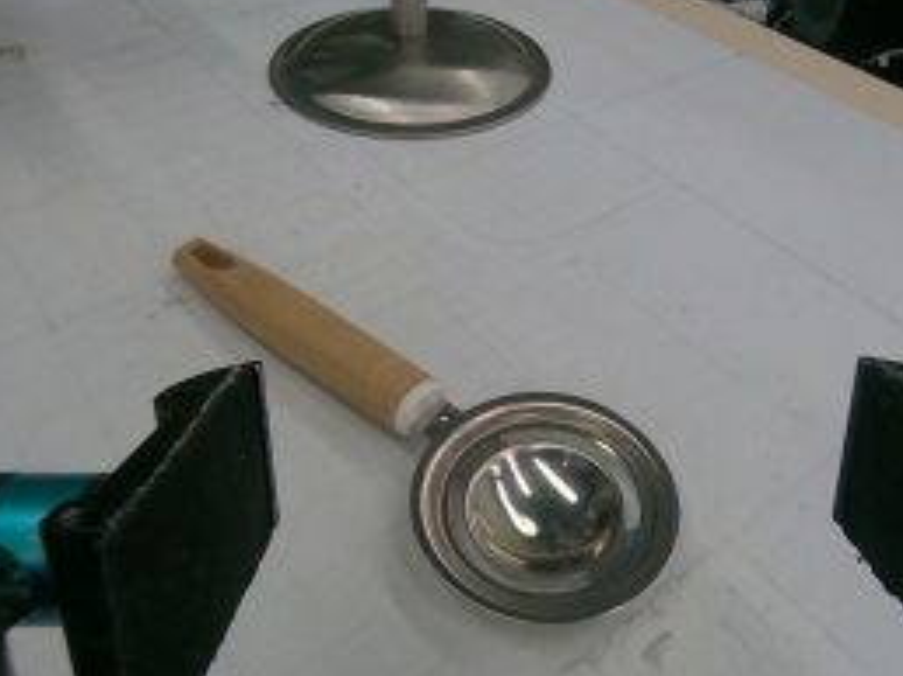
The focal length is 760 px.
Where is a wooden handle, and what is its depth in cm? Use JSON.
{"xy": [281, 316], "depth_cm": 24.3}
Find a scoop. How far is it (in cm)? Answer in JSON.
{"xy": [544, 488], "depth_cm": 21.3}
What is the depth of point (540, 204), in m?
0.316
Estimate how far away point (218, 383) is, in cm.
8.7
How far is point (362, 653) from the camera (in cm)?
18.3
